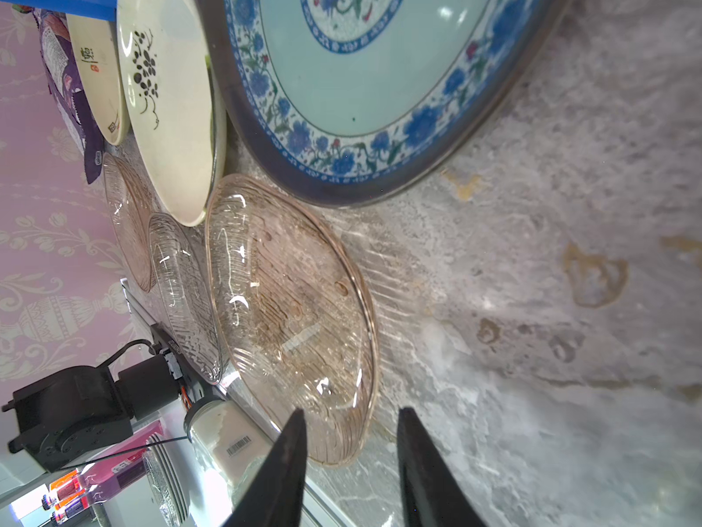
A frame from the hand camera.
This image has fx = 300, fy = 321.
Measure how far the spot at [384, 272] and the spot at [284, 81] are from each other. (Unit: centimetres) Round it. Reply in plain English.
Between the spot at [384, 272] and the spot at [284, 81], the distance is 9 cm.
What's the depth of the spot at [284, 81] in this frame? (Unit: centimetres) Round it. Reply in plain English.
Along the camera's viewing axis, the spot at [284, 81] is 13 cm out.
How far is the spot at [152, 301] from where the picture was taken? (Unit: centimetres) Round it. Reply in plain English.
From the lens, the spot at [152, 301] is about 45 cm away.
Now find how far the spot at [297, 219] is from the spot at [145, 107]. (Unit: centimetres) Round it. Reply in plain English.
Straight-line distance, the spot at [145, 107] to the spot at [297, 219]: 19 cm.
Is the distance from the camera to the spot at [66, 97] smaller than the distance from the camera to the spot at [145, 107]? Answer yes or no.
No.
